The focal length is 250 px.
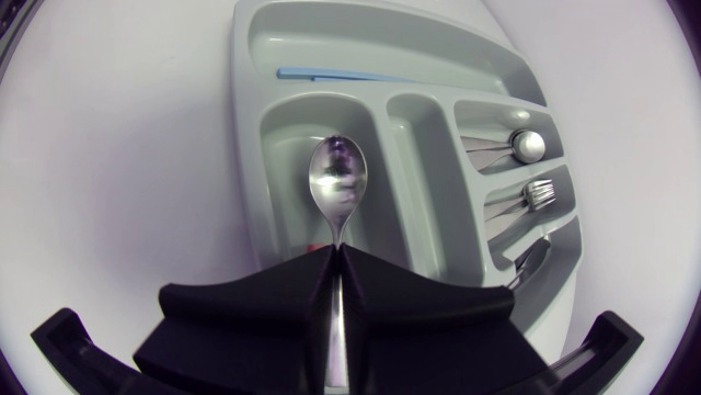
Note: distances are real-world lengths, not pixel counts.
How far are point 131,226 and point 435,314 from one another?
14.5 centimetres

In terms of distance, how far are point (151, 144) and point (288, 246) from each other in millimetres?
101

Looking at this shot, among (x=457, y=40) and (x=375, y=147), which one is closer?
(x=375, y=147)

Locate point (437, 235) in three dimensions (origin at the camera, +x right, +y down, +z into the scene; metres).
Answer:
(0.065, 0.034, 0.155)

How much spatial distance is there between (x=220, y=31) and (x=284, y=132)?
10.3cm

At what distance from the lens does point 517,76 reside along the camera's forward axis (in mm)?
255

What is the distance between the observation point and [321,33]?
0.165m

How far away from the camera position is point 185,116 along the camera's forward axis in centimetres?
12.5

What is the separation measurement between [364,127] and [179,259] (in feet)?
0.402

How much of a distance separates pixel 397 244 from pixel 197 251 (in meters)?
0.104

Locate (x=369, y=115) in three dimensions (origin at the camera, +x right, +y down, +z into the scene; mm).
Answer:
(15, -36, 126)

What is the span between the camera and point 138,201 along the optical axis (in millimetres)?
104

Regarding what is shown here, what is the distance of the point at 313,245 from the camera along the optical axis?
0.130 metres

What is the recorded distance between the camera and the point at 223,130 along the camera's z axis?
13.2 cm

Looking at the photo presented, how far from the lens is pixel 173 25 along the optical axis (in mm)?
130

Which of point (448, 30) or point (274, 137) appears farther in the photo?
point (448, 30)

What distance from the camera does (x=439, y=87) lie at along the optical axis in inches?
5.69

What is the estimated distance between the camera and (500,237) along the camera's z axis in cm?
18.9

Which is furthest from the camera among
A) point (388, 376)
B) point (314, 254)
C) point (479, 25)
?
point (479, 25)

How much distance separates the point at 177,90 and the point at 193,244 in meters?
0.095

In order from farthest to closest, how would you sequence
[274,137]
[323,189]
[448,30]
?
[448,30]
[274,137]
[323,189]

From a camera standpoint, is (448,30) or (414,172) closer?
(414,172)

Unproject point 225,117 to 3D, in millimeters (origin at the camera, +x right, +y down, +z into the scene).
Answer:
(-69, -40, 134)
